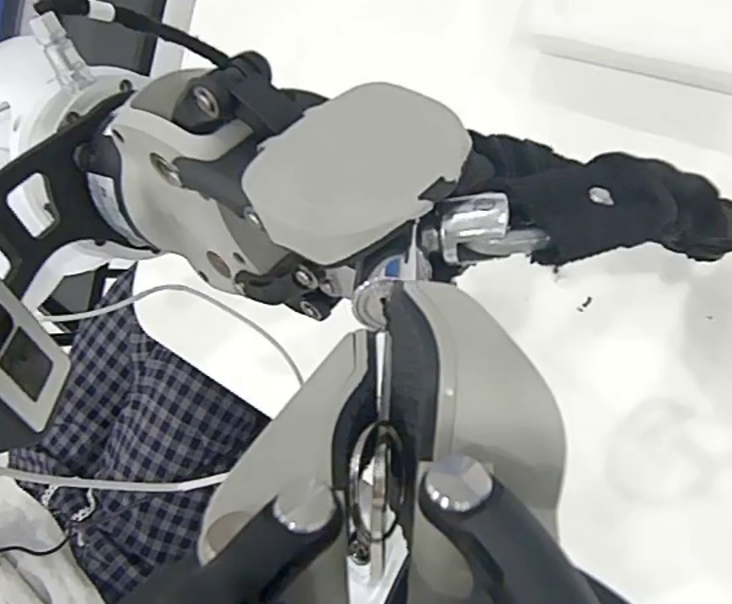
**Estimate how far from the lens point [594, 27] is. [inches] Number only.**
15.7

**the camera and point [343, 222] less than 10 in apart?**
yes

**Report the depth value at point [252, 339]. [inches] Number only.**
24.5

